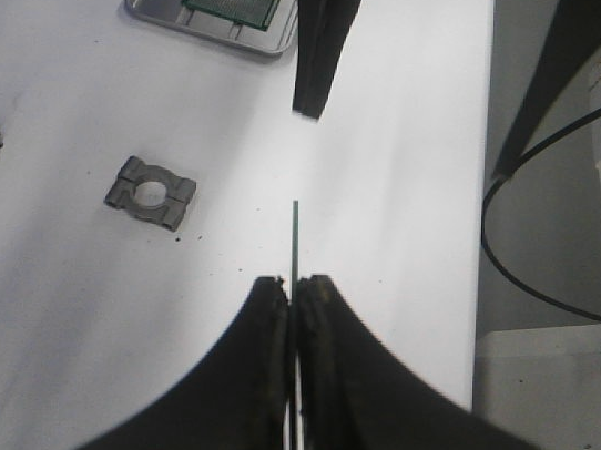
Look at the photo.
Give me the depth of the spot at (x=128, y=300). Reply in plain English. Its depth is about 35.2 centimeters.
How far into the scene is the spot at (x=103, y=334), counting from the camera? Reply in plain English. Looks like 34.1 centimeters.
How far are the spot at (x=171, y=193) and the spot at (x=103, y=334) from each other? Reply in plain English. About 10.2 centimeters, straight-line.
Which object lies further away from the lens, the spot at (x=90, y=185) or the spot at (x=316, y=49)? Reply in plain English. The spot at (x=90, y=185), by depth.
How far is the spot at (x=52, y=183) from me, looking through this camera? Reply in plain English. Around 37.9 centimeters.
